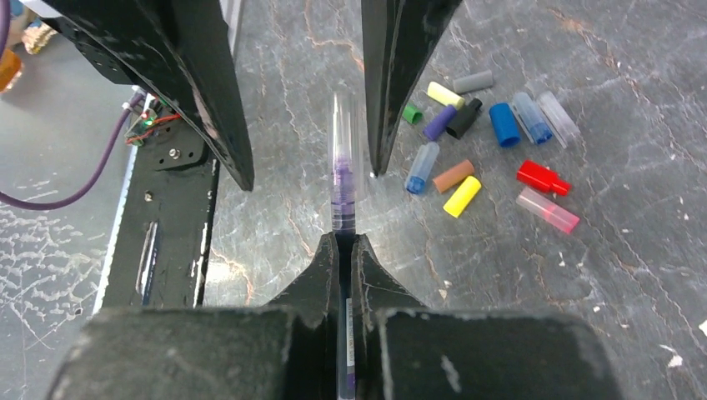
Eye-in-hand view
Measured in 3D, the distance from the surface at (91,380) to the surface at (46,42) is 79.6 centimeters.
In this photo, of the surface at (162,157) and the surface at (313,231), the one closer to the camera is the surface at (313,231).
The straight-line distance between the surface at (263,60) and the surface at (686,22) is 36.9 centimeters.
Of the surface at (417,284) and the surface at (46,42), the camera is closer to the surface at (417,284).
The range from the camera to the surface at (263,60) is 40.1 centimeters.
